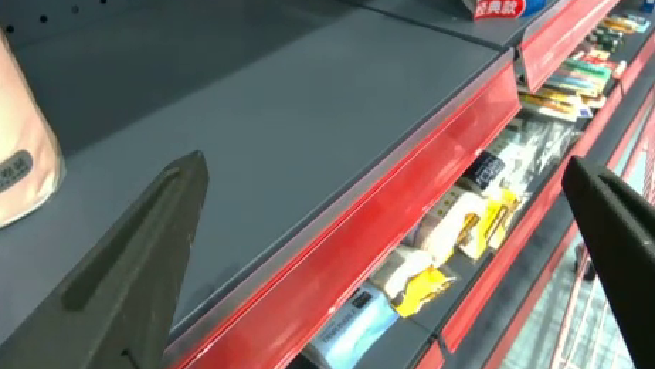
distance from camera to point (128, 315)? 3.3 inches
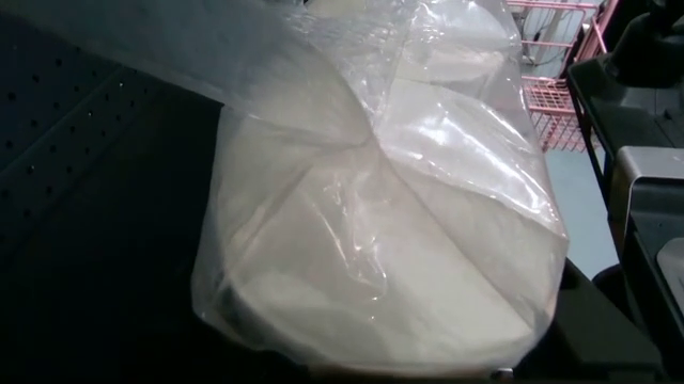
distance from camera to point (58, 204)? 12.0 inches
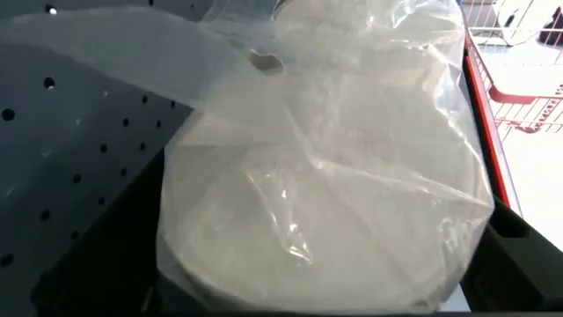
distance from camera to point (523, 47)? 76.1 inches
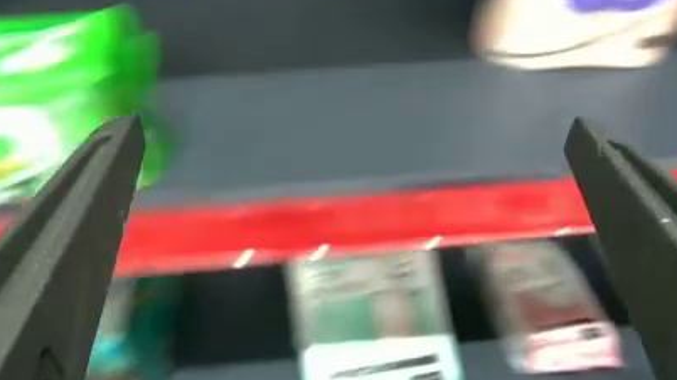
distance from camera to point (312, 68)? 18.8 inches
